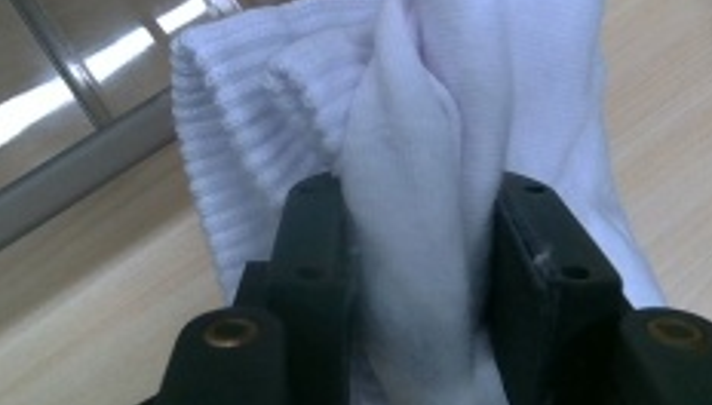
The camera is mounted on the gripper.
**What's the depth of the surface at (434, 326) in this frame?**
9.3 cm.

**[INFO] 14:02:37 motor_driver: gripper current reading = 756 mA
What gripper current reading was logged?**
The logged gripper current was 756 mA.

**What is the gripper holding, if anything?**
It is holding a bunched piece of soft white fabric that looks like a sock.

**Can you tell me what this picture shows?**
A dark gripper is pinching a white, partly ribbed piece of fabric above a light wood-grain surface, with a shiny, see-through object with a grey edge at the upper left.

